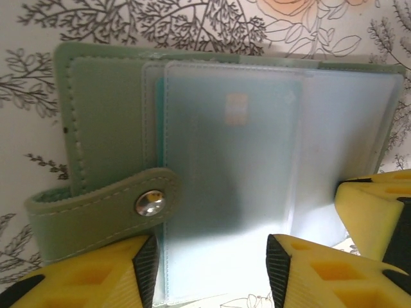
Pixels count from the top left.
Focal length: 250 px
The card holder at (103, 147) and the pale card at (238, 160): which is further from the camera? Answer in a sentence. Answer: It's the pale card.
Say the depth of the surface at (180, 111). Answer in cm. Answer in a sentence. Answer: I'd say 8.3 cm.
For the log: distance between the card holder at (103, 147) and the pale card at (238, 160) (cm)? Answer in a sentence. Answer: My estimate is 4.9 cm.
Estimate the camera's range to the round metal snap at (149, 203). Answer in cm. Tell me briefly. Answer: Somewhere near 8.3 cm.
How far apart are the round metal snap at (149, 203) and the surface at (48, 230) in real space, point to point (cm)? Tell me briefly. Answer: approx 2.9 cm
